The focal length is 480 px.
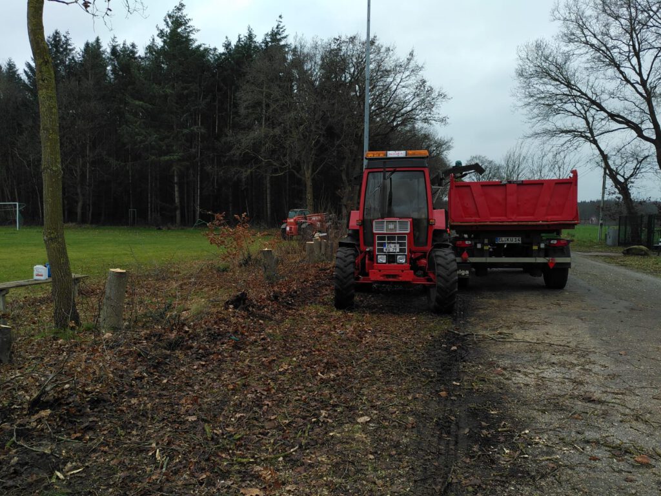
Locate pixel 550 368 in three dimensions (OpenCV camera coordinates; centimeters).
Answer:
(246, 135, 537)

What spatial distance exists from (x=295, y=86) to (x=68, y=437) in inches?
1224

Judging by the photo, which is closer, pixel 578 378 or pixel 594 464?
pixel 594 464

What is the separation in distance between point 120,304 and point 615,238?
97.6 feet

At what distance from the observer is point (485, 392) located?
183 inches

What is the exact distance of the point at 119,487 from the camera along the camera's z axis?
9.75 feet

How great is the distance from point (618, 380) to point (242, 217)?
367 inches

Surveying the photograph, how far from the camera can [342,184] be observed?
37469 mm

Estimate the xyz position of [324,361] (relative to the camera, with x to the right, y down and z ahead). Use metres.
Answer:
(-0.07, 1.30, 5.53)

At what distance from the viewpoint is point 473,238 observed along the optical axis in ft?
36.3

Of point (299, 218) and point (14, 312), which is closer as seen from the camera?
point (14, 312)

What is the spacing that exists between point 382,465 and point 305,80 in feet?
101

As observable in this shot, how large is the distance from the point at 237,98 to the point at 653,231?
29.9 m

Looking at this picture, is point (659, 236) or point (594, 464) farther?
point (659, 236)

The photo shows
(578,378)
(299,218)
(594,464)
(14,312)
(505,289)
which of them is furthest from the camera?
(299,218)

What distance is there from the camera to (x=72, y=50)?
48625 mm

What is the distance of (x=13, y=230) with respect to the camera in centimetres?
3431

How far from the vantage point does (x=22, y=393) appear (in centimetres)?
404

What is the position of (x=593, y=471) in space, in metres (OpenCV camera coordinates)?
(1.75, 1.49, 3.19)

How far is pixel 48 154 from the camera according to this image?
5.49 metres

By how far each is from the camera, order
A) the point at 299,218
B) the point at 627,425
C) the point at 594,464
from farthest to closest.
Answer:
the point at 299,218
the point at 627,425
the point at 594,464

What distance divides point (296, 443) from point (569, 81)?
3089 centimetres

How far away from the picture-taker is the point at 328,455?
3.43m
